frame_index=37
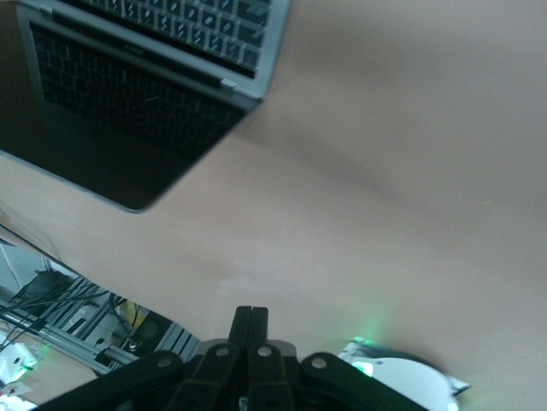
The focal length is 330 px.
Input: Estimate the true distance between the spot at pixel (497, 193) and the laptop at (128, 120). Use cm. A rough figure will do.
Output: Approximately 35 centimetres.
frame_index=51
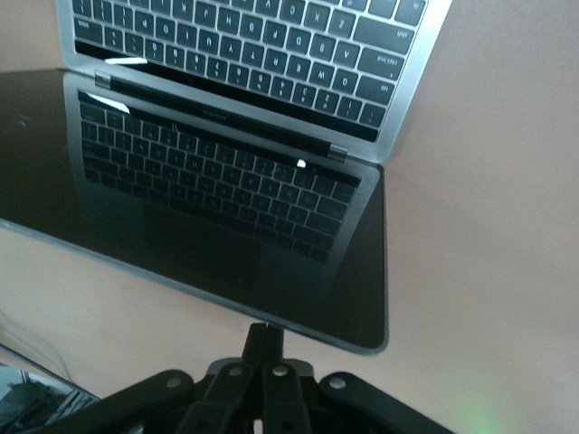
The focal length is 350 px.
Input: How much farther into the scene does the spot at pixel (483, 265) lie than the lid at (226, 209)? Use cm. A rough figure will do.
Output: Depth difference is 14 centimetres.
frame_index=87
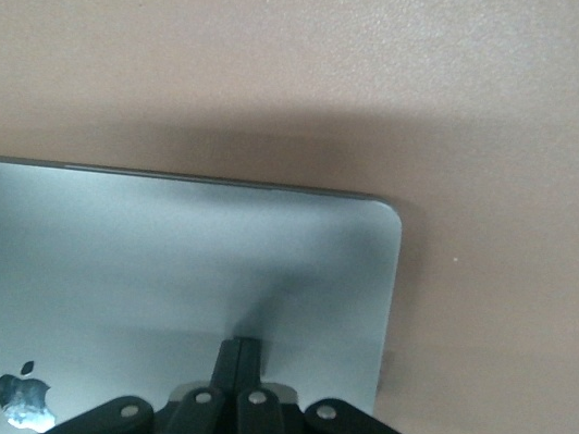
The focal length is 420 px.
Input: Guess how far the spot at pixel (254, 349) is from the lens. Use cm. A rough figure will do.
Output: Estimated at 15 centimetres.
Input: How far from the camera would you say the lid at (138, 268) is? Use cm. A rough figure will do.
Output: I'd say 16 centimetres.
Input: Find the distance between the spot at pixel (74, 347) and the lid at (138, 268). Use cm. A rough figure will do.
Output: roughly 5 centimetres
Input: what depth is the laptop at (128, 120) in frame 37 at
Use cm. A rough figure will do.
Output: Roughly 26 centimetres.
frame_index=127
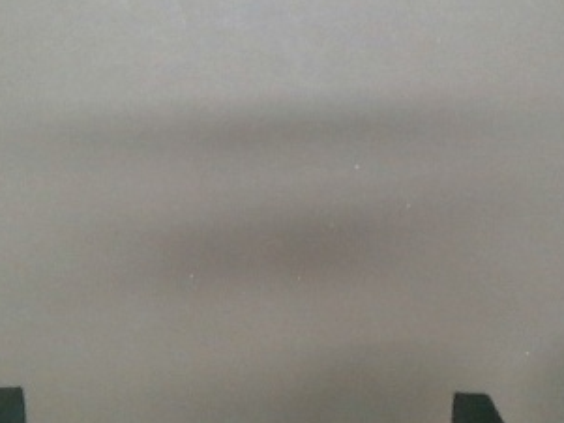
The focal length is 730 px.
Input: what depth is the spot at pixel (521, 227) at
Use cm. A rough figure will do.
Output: The depth is 55 centimetres.
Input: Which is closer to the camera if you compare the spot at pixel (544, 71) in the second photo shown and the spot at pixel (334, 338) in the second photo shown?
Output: Should be the spot at pixel (334, 338) in the second photo shown.
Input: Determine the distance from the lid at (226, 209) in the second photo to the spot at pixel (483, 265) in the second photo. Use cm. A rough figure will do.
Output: Just about 26 centimetres.
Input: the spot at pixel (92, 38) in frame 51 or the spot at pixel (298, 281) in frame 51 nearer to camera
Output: The spot at pixel (298, 281) in frame 51 is closer to the camera.
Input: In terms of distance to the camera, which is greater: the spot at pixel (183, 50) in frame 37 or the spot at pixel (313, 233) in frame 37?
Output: Looks like the spot at pixel (313, 233) in frame 37.
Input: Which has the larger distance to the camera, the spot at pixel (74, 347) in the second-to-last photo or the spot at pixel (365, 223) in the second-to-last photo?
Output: The more distant is the spot at pixel (74, 347) in the second-to-last photo.
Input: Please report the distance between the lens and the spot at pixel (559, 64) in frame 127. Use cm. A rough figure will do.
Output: That's 53 centimetres.
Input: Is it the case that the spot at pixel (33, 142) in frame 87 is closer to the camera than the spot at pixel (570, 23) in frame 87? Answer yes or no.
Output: no
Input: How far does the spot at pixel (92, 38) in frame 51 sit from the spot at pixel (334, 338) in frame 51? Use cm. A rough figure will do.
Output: About 32 centimetres.
